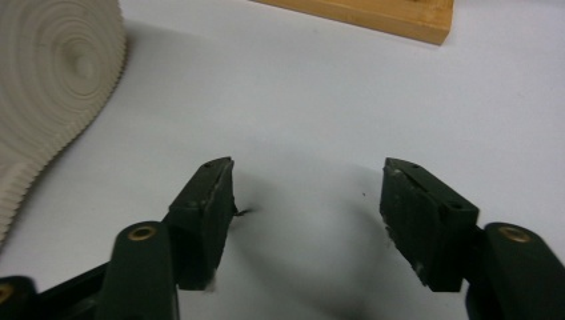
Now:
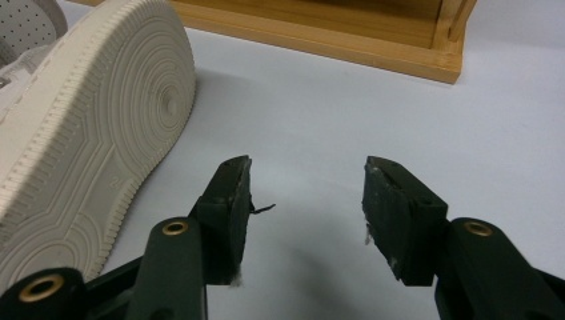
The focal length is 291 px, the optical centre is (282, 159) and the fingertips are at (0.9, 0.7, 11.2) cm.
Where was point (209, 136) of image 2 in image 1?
[147, 107]
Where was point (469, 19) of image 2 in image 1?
out of view
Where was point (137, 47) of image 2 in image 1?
out of view
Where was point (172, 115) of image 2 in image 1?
[86, 78]
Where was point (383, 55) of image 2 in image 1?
[358, 8]
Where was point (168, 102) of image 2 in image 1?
[76, 60]
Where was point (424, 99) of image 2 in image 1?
[407, 63]
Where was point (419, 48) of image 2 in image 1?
[402, 1]
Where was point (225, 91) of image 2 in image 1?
[166, 50]
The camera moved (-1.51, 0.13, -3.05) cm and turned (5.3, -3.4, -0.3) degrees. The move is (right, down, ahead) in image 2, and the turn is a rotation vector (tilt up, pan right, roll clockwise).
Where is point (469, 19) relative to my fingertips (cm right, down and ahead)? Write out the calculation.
In image 1: out of view, so can't triangulate
Estimated depth: about 23.4 cm
Right of the camera: about 15.3 cm
Down from the camera: about -11.4 cm
From the fingertips = (right, down, depth) - fingertips = (15.3, -11.4, 23.4) - (0.9, 0.7, 11.2) = (14.4, -12.1, 12.2) cm
Between the fingers? no
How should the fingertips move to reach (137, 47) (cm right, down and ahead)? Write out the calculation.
In image 1: out of view, so can't triangulate
Estimated depth: about 12.6 cm
Right of the camera = (x - centre x) * depth / focal length = (137 - 282) * 12.6 / 291 = -6.3 cm
Down from the camera = (y - centre y) * depth / focal length = (47 - 159) * 12.6 / 291 = -4.8 cm
From the fingertips = (right, down, depth) - fingertips = (-6.3, -4.8, 12.6) - (0.9, 0.7, 11.2) = (-7.2, -5.5, 1.4) cm
Between the fingers? no
